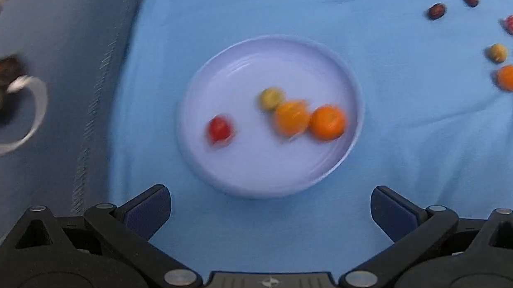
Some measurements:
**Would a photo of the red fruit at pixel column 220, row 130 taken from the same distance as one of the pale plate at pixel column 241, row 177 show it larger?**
No

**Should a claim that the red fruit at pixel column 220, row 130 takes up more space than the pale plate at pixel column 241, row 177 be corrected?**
Yes

